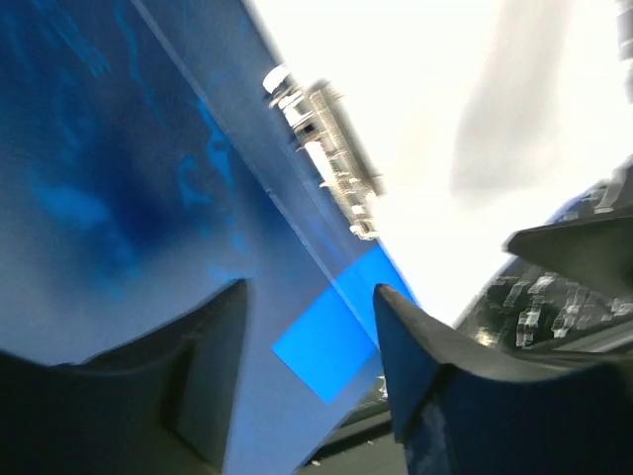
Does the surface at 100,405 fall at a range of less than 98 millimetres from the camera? yep
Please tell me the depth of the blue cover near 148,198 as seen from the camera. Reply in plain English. I'd say 169 millimetres.
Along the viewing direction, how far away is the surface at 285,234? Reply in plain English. About 206 millimetres from the camera.
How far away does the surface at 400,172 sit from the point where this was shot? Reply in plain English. Looks like 220 millimetres.
